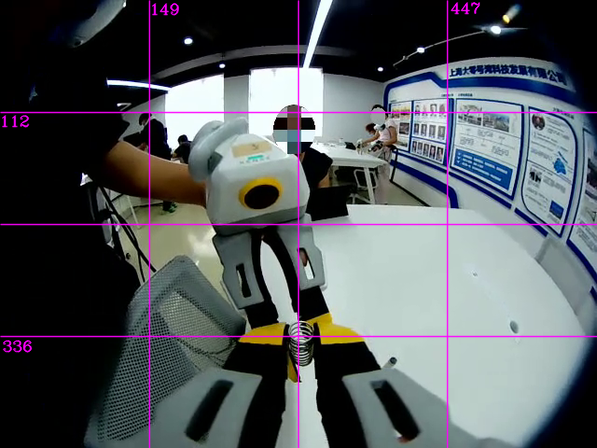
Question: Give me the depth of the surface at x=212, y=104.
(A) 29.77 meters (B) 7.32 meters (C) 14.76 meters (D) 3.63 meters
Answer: (D)

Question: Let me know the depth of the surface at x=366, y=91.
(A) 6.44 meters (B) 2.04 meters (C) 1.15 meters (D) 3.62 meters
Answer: (D)

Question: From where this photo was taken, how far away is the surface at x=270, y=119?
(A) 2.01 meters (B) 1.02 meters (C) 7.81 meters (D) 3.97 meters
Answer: (D)

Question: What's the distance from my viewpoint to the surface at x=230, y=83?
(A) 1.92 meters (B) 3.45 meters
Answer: (B)

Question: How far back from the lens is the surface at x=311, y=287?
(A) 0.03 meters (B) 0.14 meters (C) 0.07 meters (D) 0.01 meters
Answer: (B)

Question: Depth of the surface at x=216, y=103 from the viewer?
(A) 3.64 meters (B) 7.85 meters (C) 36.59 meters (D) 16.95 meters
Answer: (A)

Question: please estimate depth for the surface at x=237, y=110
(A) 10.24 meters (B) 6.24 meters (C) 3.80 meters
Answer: (C)

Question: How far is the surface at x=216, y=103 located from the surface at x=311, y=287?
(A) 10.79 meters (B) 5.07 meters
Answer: (B)

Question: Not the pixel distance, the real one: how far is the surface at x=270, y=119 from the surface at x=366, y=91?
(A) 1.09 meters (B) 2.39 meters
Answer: (B)

